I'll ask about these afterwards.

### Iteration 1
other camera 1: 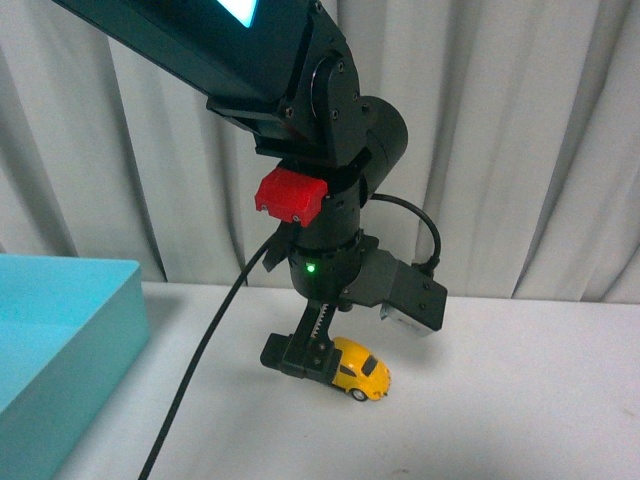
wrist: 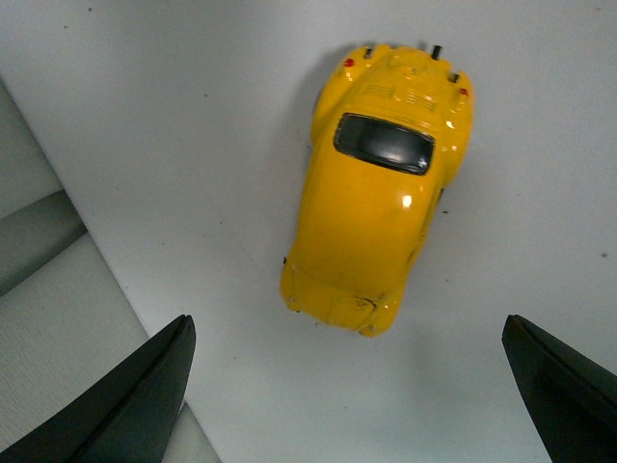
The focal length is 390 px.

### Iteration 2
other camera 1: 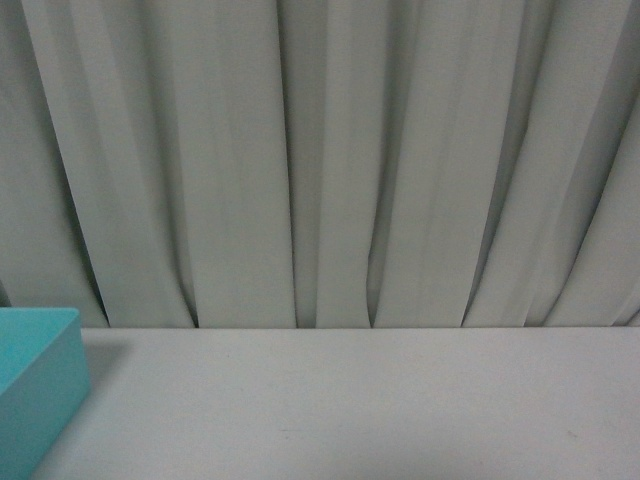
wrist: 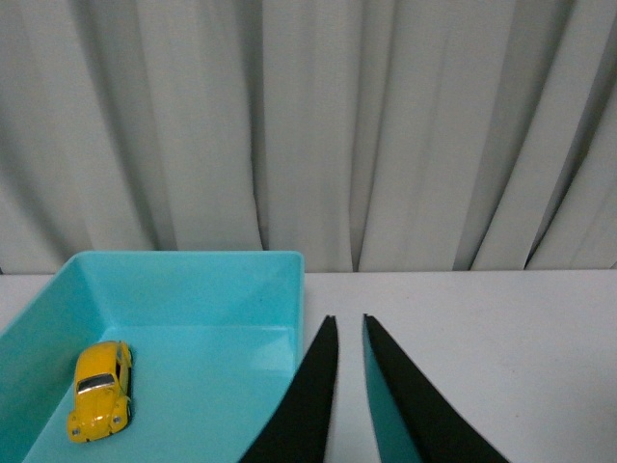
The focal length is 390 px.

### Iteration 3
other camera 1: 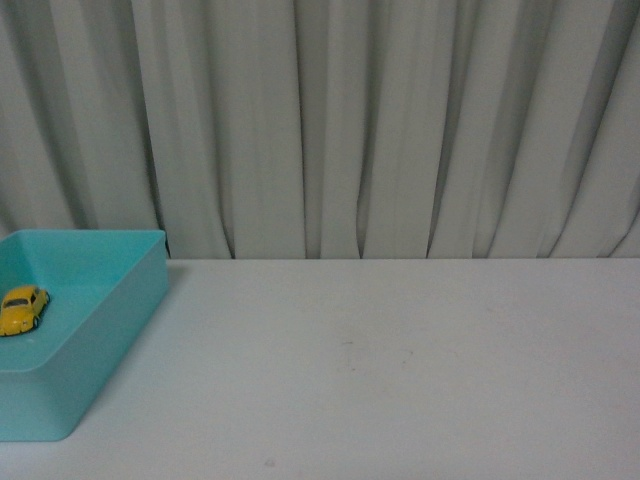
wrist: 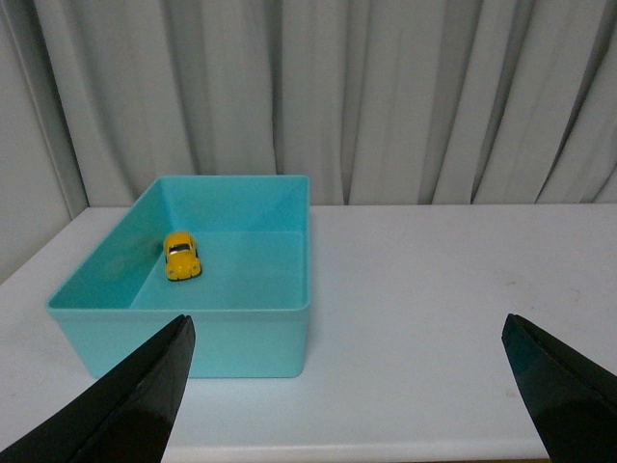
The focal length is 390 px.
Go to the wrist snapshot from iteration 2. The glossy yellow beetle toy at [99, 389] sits 33.4 cm from the camera.
